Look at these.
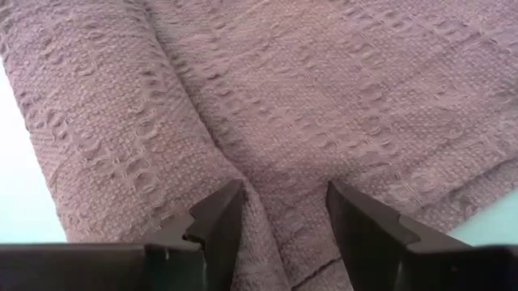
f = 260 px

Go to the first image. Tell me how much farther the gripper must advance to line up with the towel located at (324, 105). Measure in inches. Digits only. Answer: 1.3
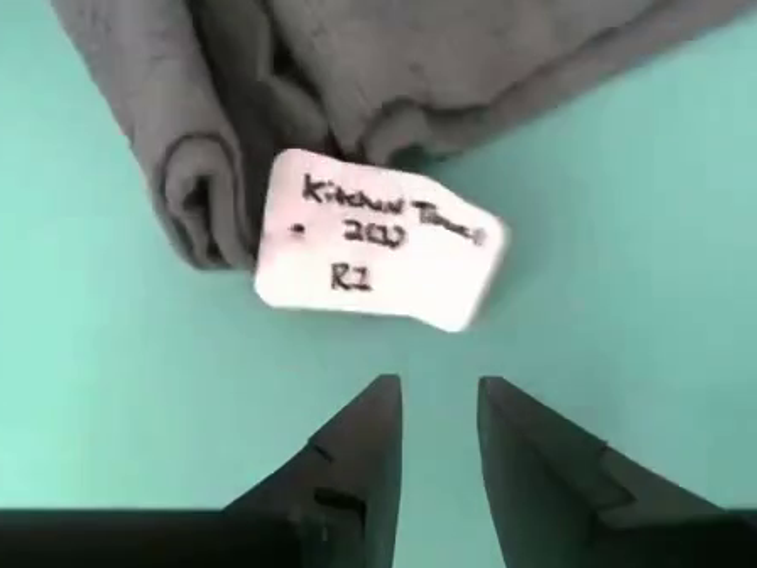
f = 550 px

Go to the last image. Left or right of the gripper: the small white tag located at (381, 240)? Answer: left
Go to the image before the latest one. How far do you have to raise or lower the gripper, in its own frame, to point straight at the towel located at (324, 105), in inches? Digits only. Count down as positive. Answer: -1.2
